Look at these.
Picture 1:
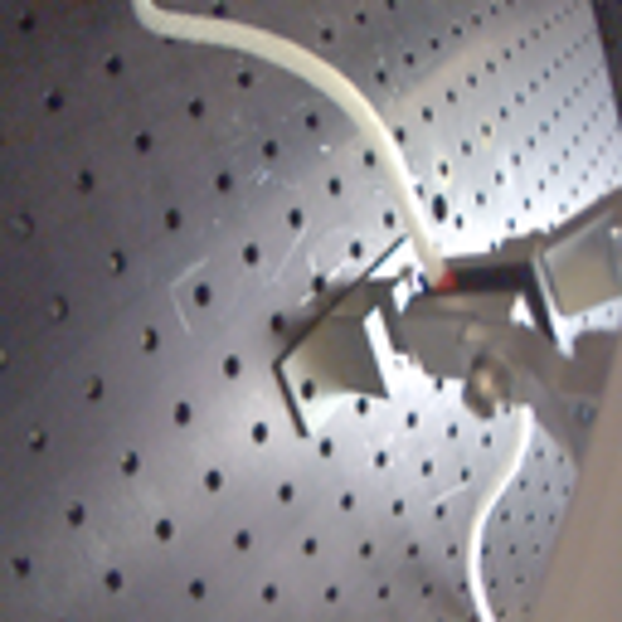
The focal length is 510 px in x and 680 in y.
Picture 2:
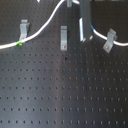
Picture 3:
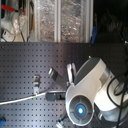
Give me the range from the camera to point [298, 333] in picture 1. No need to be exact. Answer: ~21 centimeters
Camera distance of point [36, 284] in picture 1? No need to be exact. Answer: ~15 centimeters
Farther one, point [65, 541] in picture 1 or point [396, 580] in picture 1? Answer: Point [396, 580] in picture 1
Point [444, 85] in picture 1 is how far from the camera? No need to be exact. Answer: ~27 centimeters
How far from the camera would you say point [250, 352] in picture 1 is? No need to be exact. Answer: ~20 centimeters
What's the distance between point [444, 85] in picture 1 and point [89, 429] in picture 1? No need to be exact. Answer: ~22 centimeters
